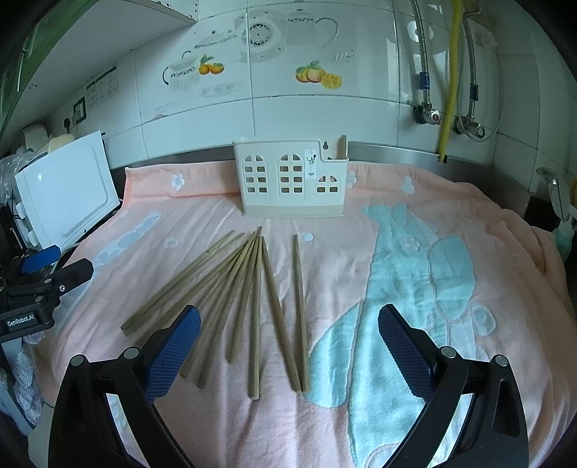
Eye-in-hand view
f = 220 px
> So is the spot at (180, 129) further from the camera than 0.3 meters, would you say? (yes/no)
yes
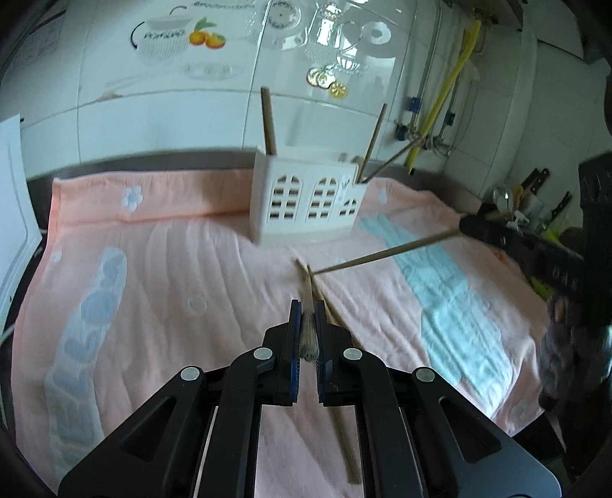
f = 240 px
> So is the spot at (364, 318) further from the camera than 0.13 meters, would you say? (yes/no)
yes
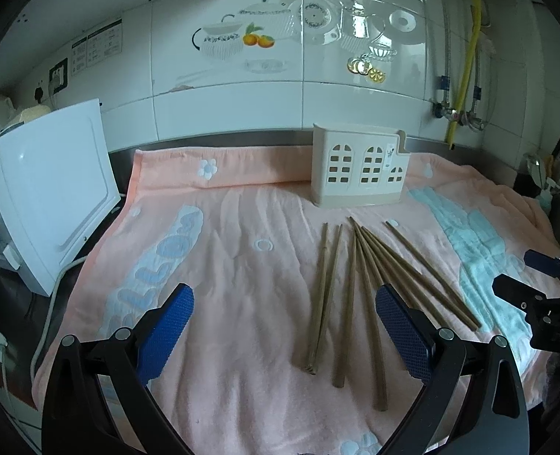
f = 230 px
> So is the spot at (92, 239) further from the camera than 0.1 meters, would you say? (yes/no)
yes
